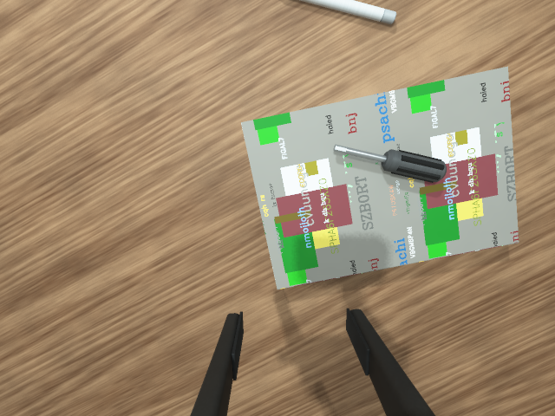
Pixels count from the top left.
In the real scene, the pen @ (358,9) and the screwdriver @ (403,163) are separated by 0.142 metres, point to point.
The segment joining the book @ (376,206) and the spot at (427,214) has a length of 0.048 metres.
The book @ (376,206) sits 0.259 metres from the camera.
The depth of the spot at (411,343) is 0.312 metres.
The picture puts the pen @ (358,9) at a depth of 0.247 metres.
